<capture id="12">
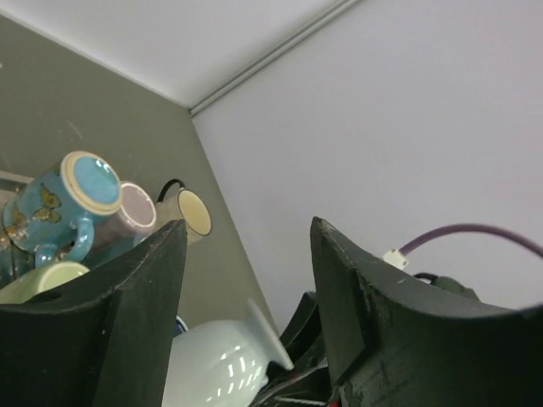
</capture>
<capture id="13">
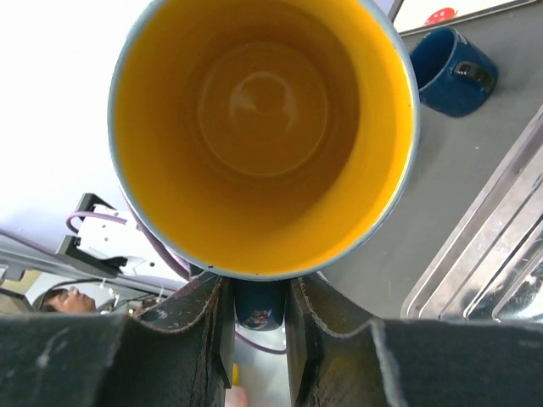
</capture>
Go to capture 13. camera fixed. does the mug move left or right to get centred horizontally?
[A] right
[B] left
[B] left
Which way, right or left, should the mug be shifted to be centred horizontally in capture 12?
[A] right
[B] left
[A] right
